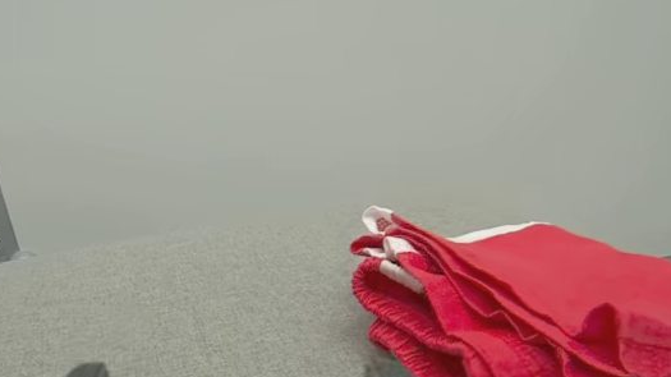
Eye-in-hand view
sensor-to-spot at 537,171 distance: 86.5cm
depth reading for the spot at 51,84: 63.6cm
camera-nearest of the spot at 564,261 and the spot at 239,214: the spot at 564,261
depth to the spot at 223,159: 72.2cm
camera-to-spot at 175,173 distance: 70.9cm
the spot at 223,159 / the spot at 537,171 distance: 40.2cm
the spot at 283,4 observed depth: 69.1cm
